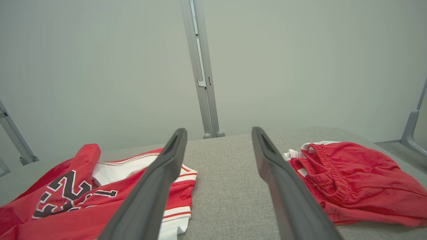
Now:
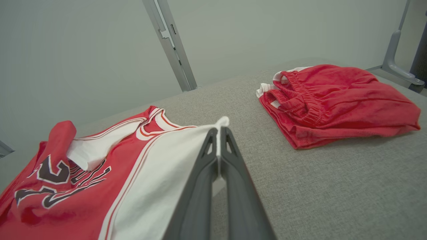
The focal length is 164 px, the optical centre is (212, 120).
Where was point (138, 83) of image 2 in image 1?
[167, 119]
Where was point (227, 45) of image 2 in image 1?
[253, 100]
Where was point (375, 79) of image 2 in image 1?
[397, 166]
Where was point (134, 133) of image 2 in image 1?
hidden
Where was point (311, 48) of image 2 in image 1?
[331, 115]
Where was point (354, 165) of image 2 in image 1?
out of view
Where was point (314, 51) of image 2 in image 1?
[333, 118]
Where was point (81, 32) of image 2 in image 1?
[132, 70]
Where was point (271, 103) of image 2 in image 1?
[298, 170]
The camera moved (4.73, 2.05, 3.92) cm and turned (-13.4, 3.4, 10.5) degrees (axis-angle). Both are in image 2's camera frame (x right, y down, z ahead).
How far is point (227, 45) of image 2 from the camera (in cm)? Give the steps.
In image 1: (253, 100)
Lens distortion: small
Corrected for the turn = (253, 100) rotated by (13.4, -3.4, -10.5) degrees = (237, 53)
Shift in x = 237 - 227 = 10 px
Pixels from centre = 237 - 212 = 25 px
Depth = (focal length × move right - pixels from centre × move ahead) / shift = (164 × 4.73 - 25 × 3.92) / 10 = (775.72 - 98) / 10 = 677.72 / 10 = 67.8 cm
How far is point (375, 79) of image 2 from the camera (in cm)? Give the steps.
In image 1: (397, 166)
Lens distortion: too large to triangulate
Estimated depth ≈ 21.9 cm
